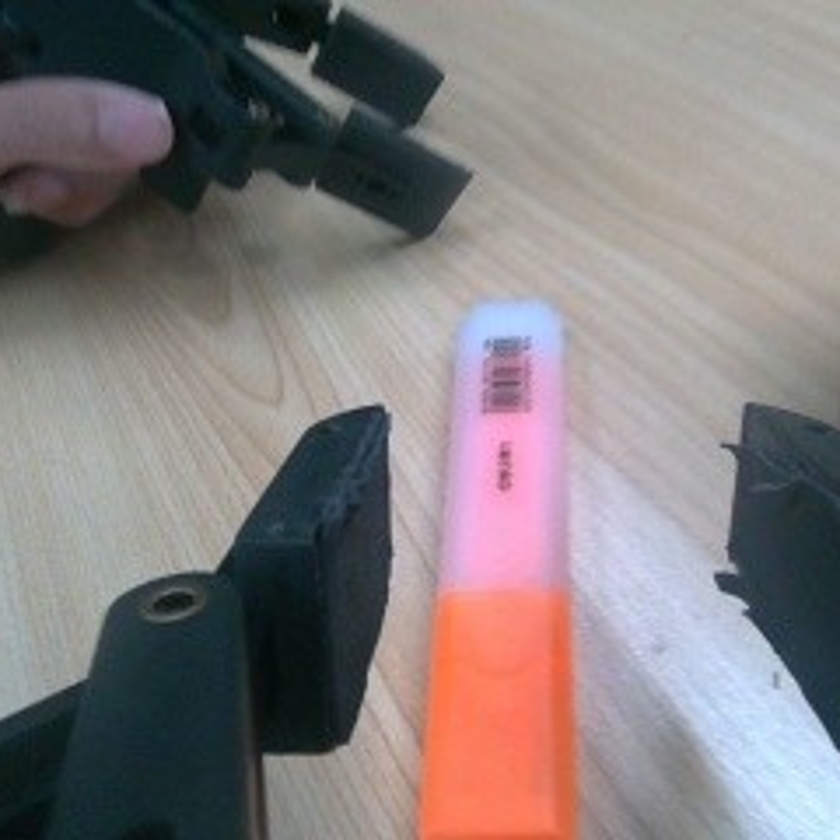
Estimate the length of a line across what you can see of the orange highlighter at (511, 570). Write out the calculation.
Actual size: about 2.3 cm
Edges: (442, 570), (565, 570)
Size in the image = 565 - 442 = 123 px
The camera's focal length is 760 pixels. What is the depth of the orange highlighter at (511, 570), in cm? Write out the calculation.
Depth = focal length * actual size / size in the image = 760 * 2.3 / 123 = 14.2 cm
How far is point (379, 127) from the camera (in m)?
0.20
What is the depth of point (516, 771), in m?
0.12
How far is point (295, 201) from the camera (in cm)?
25.2
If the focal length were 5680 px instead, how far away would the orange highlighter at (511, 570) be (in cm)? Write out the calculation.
Depth = focal length * actual size / size in the image = 5680 * 2.3 / 123 = 106.2 cm
